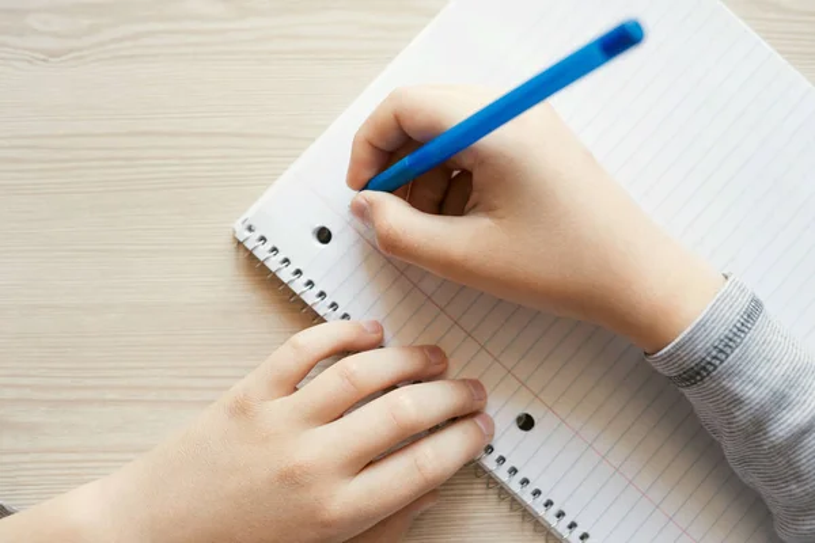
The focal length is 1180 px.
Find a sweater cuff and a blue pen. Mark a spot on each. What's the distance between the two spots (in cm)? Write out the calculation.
Sweater cuff: pixel (711, 337), depth ≈ 46.9 cm
Blue pen: pixel (510, 107), depth ≈ 43.3 cm
Gap across the image ≈ 12.0 cm
Depth gap = 46.9 - 43.3 = 3.6 cm
Distance = √(gap across the image² + depth gap²) = √(12.0² + 3.6²) = 12.5 cm
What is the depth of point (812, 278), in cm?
51.7
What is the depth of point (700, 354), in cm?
47.0
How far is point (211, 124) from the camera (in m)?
0.531
